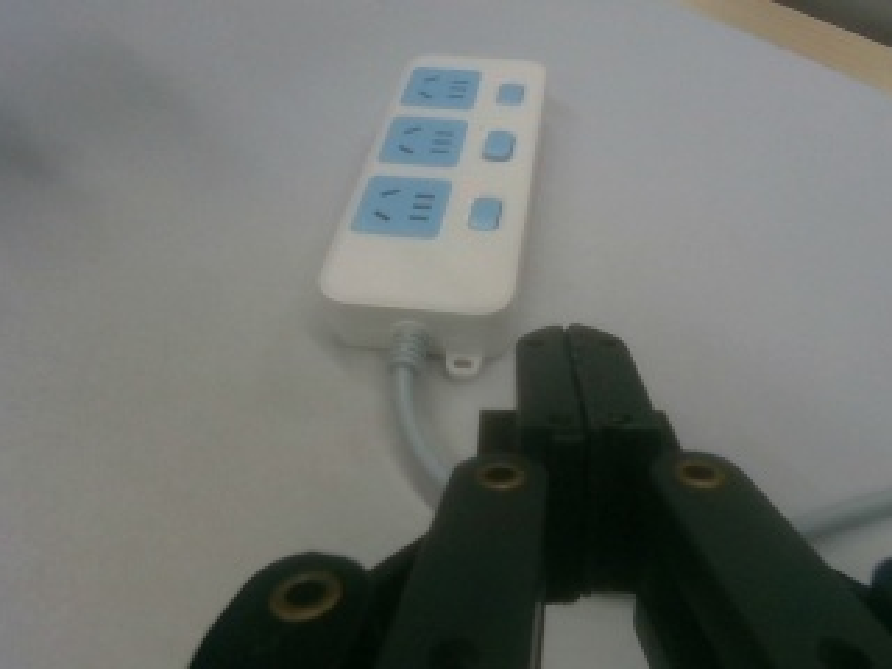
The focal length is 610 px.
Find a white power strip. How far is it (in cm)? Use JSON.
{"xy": [425, 255], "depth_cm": 22.4}
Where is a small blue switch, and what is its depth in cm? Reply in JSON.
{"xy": [497, 143], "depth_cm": 26.2}
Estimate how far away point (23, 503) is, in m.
0.197
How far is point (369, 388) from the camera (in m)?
0.225
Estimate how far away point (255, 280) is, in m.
0.256
